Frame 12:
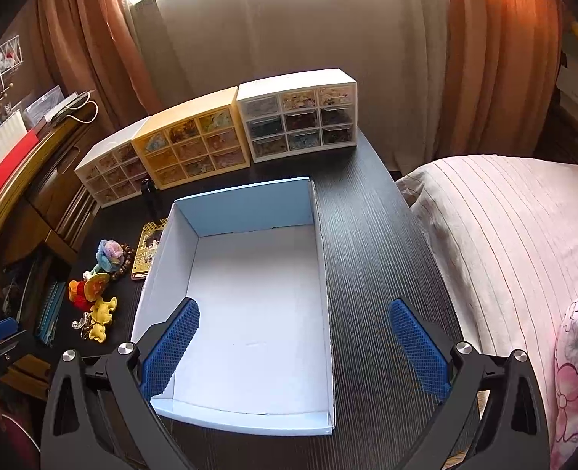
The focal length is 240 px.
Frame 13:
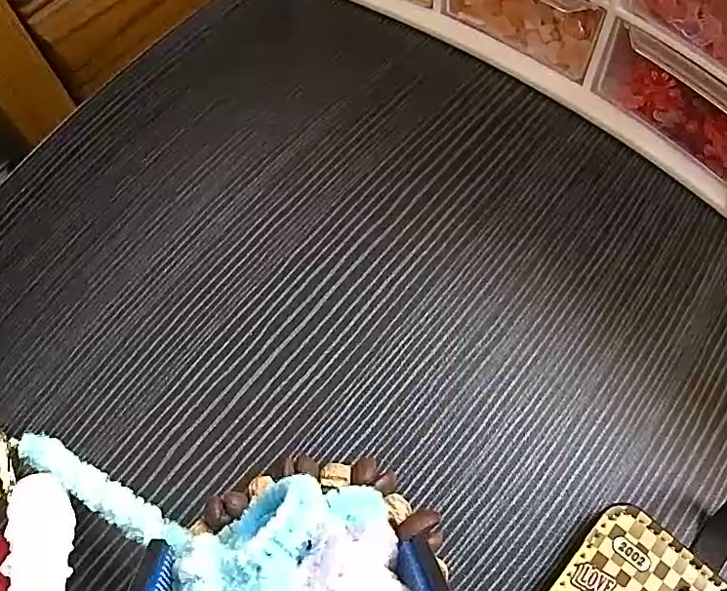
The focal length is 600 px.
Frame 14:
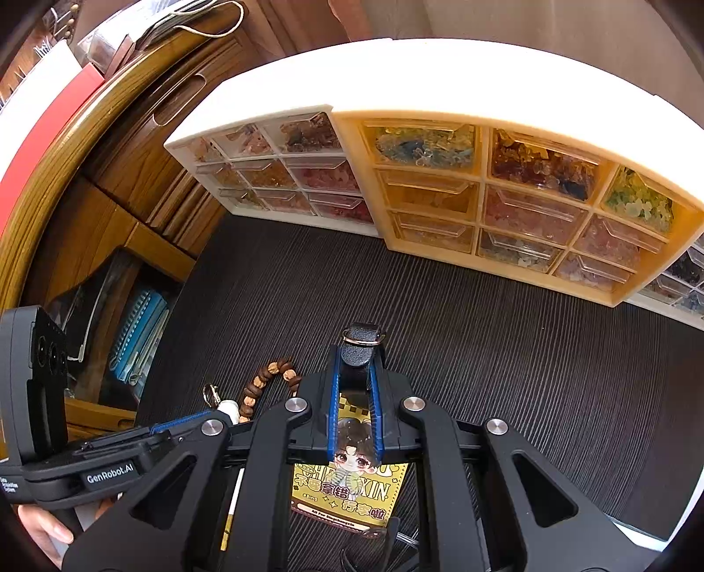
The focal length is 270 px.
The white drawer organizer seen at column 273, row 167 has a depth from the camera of 17.6 cm.
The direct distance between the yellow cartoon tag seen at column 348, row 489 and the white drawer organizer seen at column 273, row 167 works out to 22.2 cm.
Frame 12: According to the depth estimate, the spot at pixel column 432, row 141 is 89.6 cm from the camera.
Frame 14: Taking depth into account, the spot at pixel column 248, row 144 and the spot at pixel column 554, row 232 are 19.4 cm apart.
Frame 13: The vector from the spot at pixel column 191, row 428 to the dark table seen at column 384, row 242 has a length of 7.1 cm.
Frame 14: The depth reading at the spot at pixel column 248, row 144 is 15.7 cm.
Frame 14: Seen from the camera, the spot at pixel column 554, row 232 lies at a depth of 11.1 cm.
